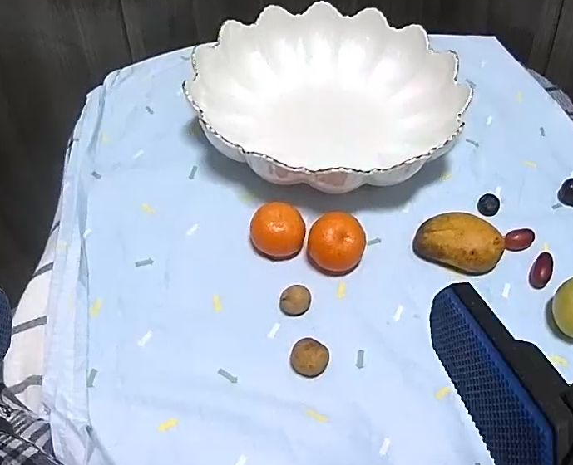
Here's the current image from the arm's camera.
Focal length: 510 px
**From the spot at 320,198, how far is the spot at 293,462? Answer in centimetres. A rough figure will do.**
Approximately 24 cm.

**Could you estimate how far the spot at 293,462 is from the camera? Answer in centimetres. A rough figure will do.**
Approximately 31 cm.

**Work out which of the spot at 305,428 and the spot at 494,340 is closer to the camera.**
The spot at 494,340.

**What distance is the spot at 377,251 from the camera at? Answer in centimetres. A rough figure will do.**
Approximately 43 cm.

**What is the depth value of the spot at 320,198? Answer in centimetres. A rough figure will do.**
Approximately 47 cm.

